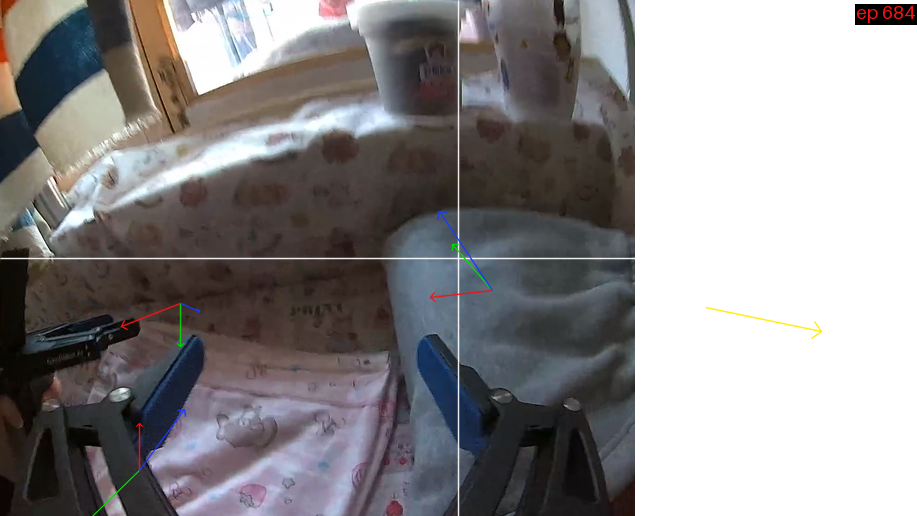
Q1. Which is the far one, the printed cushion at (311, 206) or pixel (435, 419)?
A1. printed cushion at (311, 206)

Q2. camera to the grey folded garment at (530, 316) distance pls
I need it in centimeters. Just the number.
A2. 10.7

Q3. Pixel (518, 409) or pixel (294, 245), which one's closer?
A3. pixel (518, 409)

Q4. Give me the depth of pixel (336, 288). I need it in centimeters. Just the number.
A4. 28.1

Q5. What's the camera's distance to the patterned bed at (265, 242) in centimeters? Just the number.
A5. 26.6

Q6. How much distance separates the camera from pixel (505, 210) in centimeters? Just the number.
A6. 17.0

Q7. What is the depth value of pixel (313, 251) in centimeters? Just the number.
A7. 27.4

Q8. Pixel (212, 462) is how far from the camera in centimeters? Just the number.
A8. 15.4

